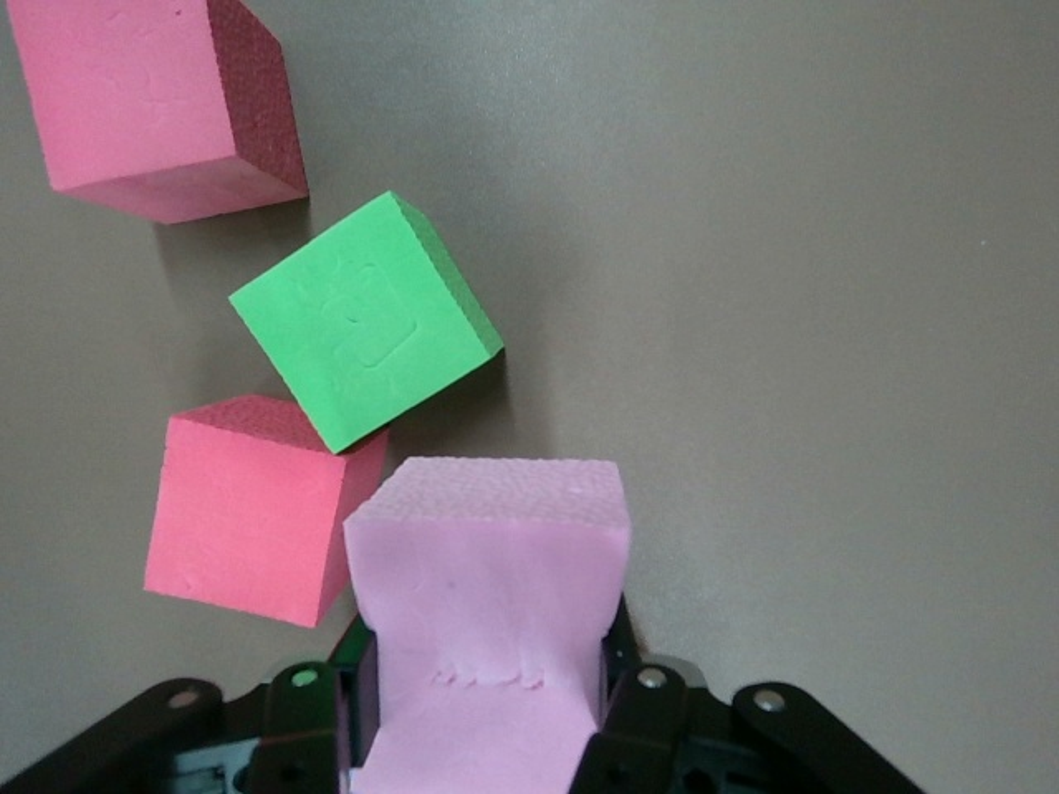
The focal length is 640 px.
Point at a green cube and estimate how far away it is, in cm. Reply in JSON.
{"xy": [366, 323], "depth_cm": 20.0}
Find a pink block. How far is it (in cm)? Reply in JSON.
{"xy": [488, 579], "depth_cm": 13.2}
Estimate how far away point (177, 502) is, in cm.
21.0
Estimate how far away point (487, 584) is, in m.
0.132
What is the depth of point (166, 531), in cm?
21.1
